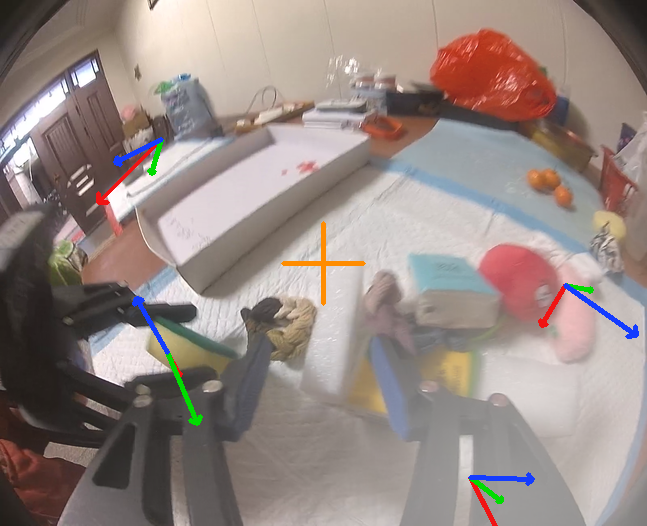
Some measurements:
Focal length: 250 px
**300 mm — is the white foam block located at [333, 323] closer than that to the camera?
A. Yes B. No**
A.

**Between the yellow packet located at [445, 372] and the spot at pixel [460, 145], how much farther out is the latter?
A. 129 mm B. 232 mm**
B.

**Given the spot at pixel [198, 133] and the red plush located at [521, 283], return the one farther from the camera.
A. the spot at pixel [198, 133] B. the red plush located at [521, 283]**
A.

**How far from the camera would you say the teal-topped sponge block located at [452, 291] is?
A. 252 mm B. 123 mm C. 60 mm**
B.

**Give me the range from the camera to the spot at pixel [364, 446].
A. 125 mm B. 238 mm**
A.

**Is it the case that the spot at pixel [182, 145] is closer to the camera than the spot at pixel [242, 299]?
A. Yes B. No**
B.

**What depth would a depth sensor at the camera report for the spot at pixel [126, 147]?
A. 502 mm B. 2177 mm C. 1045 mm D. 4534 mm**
B.

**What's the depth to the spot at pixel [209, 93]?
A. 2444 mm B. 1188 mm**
B.

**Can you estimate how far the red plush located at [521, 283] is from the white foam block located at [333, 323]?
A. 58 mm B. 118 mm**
B.

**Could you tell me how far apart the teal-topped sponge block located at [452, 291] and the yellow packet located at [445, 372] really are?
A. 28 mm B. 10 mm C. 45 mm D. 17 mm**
C.

